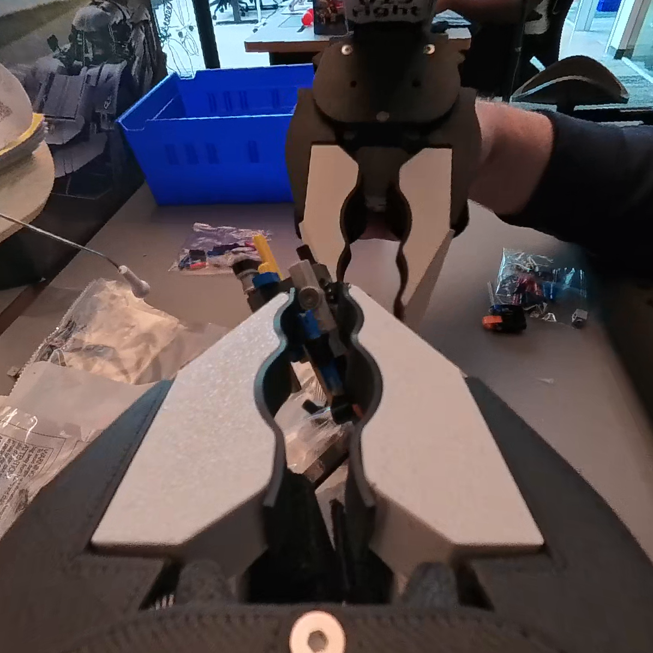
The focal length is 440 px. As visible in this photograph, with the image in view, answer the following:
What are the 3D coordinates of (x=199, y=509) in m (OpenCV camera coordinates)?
(-0.019, 0.028, 0.067)

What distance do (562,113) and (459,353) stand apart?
1.254 ft

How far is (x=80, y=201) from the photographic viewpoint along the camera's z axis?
0.482m

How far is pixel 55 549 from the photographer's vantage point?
6.1 centimetres

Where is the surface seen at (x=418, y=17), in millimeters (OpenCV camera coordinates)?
(44, -146, 212)

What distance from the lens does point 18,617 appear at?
0.054 metres

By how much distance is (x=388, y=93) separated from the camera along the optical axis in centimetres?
21.8

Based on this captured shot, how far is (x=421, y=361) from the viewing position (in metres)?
0.100

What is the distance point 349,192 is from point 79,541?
0.610ft

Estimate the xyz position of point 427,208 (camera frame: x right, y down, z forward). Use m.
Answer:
(0.048, -0.056, 0.209)

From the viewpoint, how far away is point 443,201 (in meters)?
0.209

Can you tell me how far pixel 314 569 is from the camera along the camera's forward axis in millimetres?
216

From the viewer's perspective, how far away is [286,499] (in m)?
0.237

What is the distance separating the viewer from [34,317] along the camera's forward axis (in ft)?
1.296
